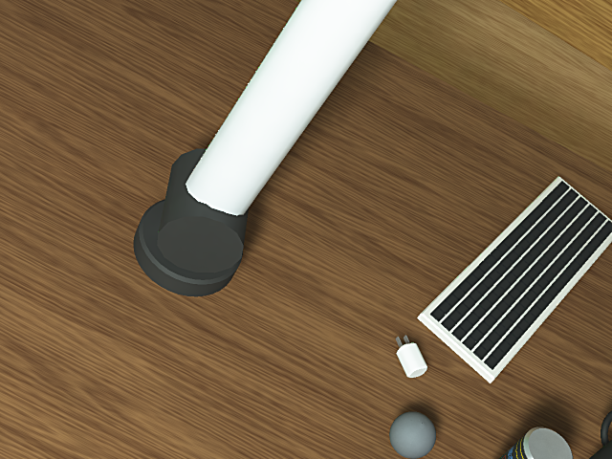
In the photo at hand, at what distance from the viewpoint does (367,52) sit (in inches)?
73.82

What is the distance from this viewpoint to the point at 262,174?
1.309 m

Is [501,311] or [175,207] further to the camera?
[501,311]

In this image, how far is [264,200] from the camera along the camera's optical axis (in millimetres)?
1587

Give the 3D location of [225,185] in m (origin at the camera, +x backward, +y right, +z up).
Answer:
(-1.320, -0.093, 0.050)

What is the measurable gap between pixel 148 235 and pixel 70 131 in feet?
0.688

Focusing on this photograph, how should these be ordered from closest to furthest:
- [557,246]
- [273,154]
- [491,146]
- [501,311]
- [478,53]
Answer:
[273,154]
[501,311]
[557,246]
[491,146]
[478,53]

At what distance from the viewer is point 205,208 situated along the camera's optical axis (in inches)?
52.90

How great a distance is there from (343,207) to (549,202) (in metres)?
0.357

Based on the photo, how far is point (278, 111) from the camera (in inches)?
48.28

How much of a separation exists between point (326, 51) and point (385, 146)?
600mm

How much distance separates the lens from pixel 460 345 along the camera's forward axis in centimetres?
153.8

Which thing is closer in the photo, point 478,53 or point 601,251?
point 601,251

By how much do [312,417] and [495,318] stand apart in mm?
336

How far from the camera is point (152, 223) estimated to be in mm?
1442

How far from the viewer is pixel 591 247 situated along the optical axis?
1758 millimetres

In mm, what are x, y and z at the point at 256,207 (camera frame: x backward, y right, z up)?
(-1573, -67, 29)
